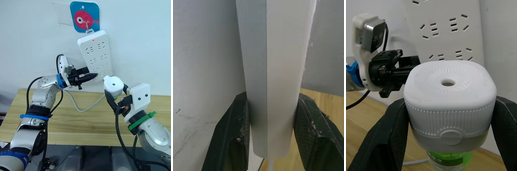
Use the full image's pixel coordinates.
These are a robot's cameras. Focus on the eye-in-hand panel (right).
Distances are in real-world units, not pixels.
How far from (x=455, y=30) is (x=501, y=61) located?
0.092m

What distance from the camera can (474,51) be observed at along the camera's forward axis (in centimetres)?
18.7

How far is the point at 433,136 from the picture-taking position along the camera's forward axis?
0.080 m

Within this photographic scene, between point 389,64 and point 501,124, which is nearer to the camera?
point 501,124

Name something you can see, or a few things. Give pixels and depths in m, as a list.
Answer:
- green liquid bottle [449,161]: 0.101 m

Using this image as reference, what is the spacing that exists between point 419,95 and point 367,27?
143mm

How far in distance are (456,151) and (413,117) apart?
36mm

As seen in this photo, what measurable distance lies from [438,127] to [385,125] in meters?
0.027

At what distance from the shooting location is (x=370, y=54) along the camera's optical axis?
0.663ft

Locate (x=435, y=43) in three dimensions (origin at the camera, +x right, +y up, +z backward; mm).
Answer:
(5, 54, -181)

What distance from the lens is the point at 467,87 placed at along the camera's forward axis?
0.081 metres

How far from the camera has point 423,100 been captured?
7.3 cm

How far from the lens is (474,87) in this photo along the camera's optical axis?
0.262ft

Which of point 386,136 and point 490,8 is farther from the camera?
point 490,8

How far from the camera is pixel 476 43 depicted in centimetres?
18.1

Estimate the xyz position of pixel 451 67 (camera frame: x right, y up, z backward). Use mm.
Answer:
(15, 13, -103)

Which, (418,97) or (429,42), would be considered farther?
(429,42)

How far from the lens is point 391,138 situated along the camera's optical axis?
6.2 centimetres
